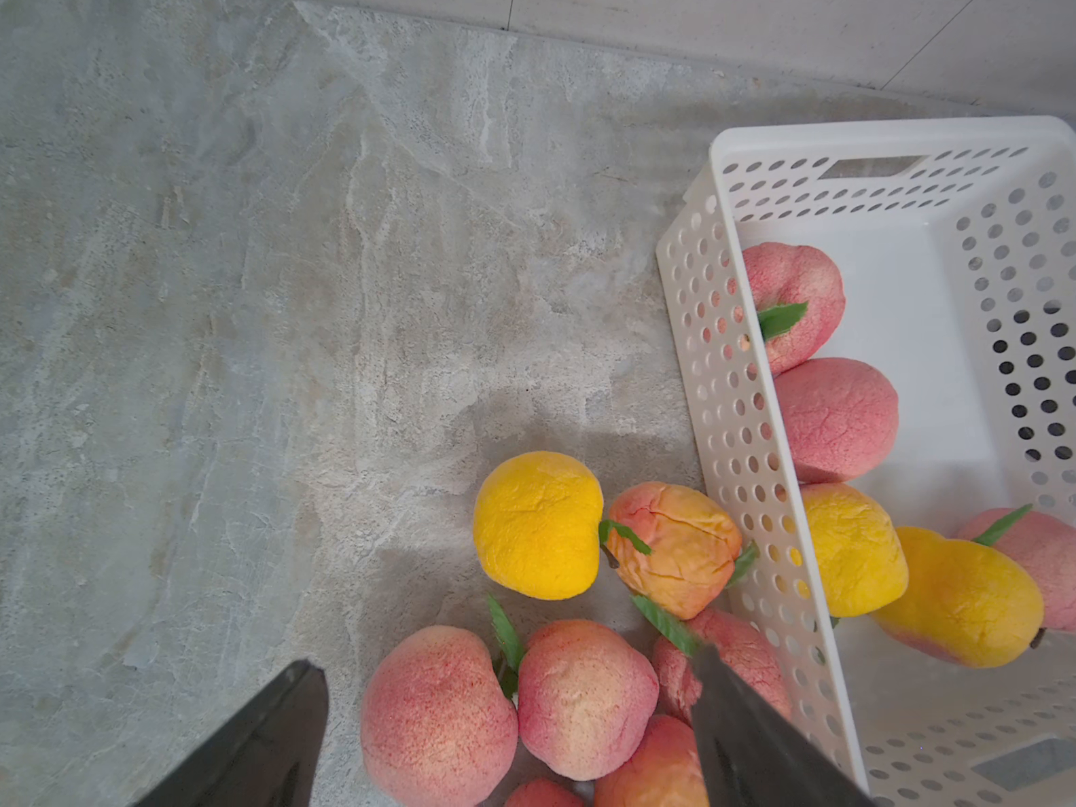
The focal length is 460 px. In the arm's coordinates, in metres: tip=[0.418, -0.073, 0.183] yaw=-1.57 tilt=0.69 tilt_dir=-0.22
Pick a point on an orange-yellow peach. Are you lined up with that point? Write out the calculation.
Orange-yellow peach: at (690, 533)
Where the gripper would land, going straight down: (462, 572)
Gap right in the image ≈ 0.112 m
Gap up in the image ≈ 0.021 m
Image right, in the arm's axes = (cos(yaw), sin(yaw)) = (cos(-1.57), sin(-1.57)) = (0.001, -1.000)
Image up, in the arm's axes = (-sin(yaw), cos(yaw)) = (1.000, 0.001)
Move = gap right × image right + gap up × image up = 0.112 × (0.001, -1.000) + 0.021 × (1.000, 0.001) = (0.021, -0.112) m
New position = tip + move = (0.418, -0.073) + (0.021, -0.112) = (0.439, -0.185) m
Distance to move = √(0.021² + (-0.112)²) = 0.114 m
Lined up (within 0.02 m)? 0.114 ≥ 0.02, so no
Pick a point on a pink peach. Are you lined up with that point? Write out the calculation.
Pink peach: at (437, 734)
Where the gripper would land, going straight down: (462, 572)
Gap right in the image ≈ -0.013 m
Gap up in the image ≈ -0.053 m
Image right, in the arm's axes = (cos(yaw), sin(yaw)) = (cos(-1.57), sin(-1.57)) = (0.001, -1.000)
Image up, in the arm's axes = (-sin(yaw), cos(yaw)) = (1.000, 0.001)
Move = gap right × image right + gap up × image up = -0.013 × (0.001, -1.000) + (-0.053) × (1.000, 0.001) = (-0.053, 0.013) m
New position = tip + move = (0.418, -0.073) + (-0.053, 0.013) = (0.365, -0.060) m
Distance to move = √((-0.053)² + 0.013²) = 0.055 m
Lined up (within 0.02 m)? 0.055 ≥ 0.02, so no
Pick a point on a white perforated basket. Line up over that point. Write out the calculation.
White perforated basket: at (989, 316)
Where the gripper would land, going straight down: (462, 572)
Gap right in the image ≈ 0.364 m
Gap up in the image ≈ 0.157 m
Image right, in the arm's axes = (cos(yaw), sin(yaw)) = (cos(-1.57), sin(-1.57)) = (0.001, -1.000)
Image up, in the arm's axes = (-sin(yaw), cos(yaw)) = (1.000, 0.001)
Move = gap right × image right + gap up × image up = 0.364 × (0.001, -1.000) + 0.157 × (1.000, 0.001) = (0.157, -0.364) m
New position = tip + move = (0.418, -0.073) + (0.157, -0.364) = (0.575, -0.437) m
Distance to move = √(0.157² + (-0.364)²) = 0.396 m
Lined up to begin with (within 0.02 m)? 0.396 ≥ 0.02, so no
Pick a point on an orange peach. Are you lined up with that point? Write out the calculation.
Orange peach: at (744, 647)
Where the gripper would land, going straight down: (462, 572)
Gap right in the image ≈ 0.139 m
Gap up in the image ≈ -0.031 m
Image right, in the arm's axes = (cos(yaw), sin(yaw)) = (cos(-1.57), sin(-1.57)) = (0.001, -1.000)
Image up, in the arm's axes = (-sin(yaw), cos(yaw)) = (1.000, 0.001)
Move = gap right × image right + gap up × image up = 0.139 × (0.001, -1.000) + (-0.031) × (1.000, 0.001) = (-0.031, -0.139) m
New position = tip + move = (0.418, -0.073) + (-0.031, -0.139) = (0.387, -0.212) m
Distance to move = √((-0.031)² + (-0.139)²) = 0.142 m
Lined up (within 0.02 m)? 0.142 ≥ 0.02, so no
